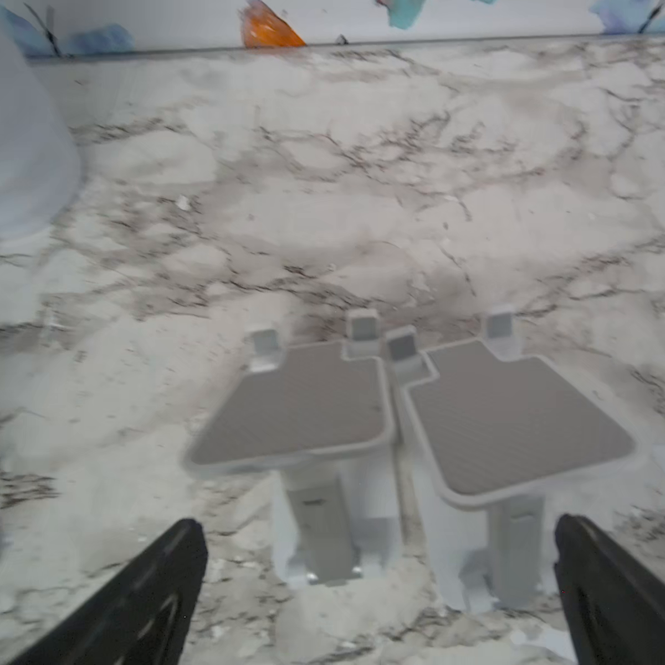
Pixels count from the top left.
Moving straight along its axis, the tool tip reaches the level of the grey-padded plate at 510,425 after 4.3 centimetres.
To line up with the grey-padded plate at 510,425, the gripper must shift right.
